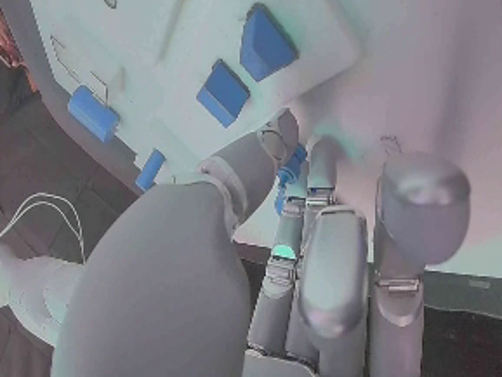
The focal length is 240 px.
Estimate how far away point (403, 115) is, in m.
0.082
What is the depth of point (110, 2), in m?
0.105
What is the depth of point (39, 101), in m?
1.088
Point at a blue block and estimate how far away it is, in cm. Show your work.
Location: (266, 47)
Endpoints: (245, 23), (277, 68)
Size in pixels = sqrt((277 - 245)**2 + (68 - 23)**2) = 55 px
True size ~ 1.8 cm
Depth = focal length * true size / size in pixels = 240 * 1.8 / 55 = 7.9 cm
